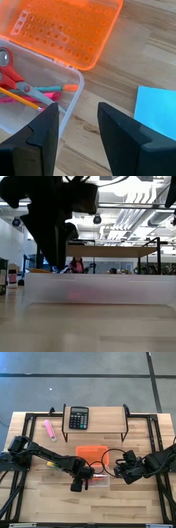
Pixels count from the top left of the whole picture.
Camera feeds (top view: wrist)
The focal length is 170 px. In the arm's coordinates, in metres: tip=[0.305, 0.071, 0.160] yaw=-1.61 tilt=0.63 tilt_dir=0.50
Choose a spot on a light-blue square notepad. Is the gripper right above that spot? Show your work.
Light-blue square notepad: pixel (166, 114)
Where the gripper would land: (110, 109)
Gap right in the image ≈ 0.074 m
Gap up in the image ≈ -0.007 m
Image right, in the arm's axes = (cos(yaw), sin(yaw)) = (cos(-1.61), sin(-1.61)) = (-0.039, -0.999)
Image up, in the arm's axes = (-sin(yaw), cos(yaw)) = (0.999, -0.039)
Move = gap right * image right + gap up * image up = 0.074 * (-0.039, -0.999) + (-0.007) * (0.999, -0.039) = (-0.010, -0.074) m
Target = tip + move = (0.305, 0.071) + (-0.010, -0.074) = (0.295, -0.003) m
Distance to move = sqrt((-0.010)^2 + (-0.074)^2) = 0.075 m
Lined up (within 0.02 m)? 0.075 >= 0.02, so no
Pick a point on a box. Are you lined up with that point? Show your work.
Box: pixel (69, 98)
Where the gripper would land: (110, 109)
Gap right in the image ≈ -0.065 m
Gap up in the image ≈ 0.019 m
Image right, in the arm's axes = (cos(yaw), sin(yaw)) = (cos(-1.61), sin(-1.61)) = (-0.039, -0.999)
Image up, in the arm's axes = (-sin(yaw), cos(yaw)) = (0.999, -0.039)
Move = gap right * image right + gap up * image up = -0.065 * (-0.039, -0.999) + 0.019 * (0.999, -0.039) = (0.022, 0.064) m
Target = tip + move = (0.305, 0.071) + (0.022, 0.064) = (0.327, 0.135) m
Distance to move = sqrt(0.022^2 + 0.064^2) = 0.068 m
Lined up (within 0.02 m)? 0.068 >= 0.02, so no
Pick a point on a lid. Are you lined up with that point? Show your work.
Lid: pixel (58, 22)
Where the gripper would land: (110, 109)
Gap right in the image ≈ -0.085 m
Gap up in the image ≈ 0.158 m
Image right, in the arm's axes = (cos(yaw), sin(yaw)) = (cos(-1.61), sin(-1.61)) = (-0.039, -0.999)
Image up, in the arm's axes = (-sin(yaw), cos(yaw)) = (0.999, -0.039)
Move = gap right * image right + gap up * image up = -0.085 * (-0.039, -0.999) + 0.158 * (0.999, -0.039) = (0.161, 0.079) m
Target = tip + move = (0.305, 0.071) + (0.161, 0.079) = (0.466, 0.150) m
Distance to move = sqrt(0.161^2 + 0.079^2) = 0.179 m
Lined up (within 0.02 m)? 0.179 >= 0.02, so no
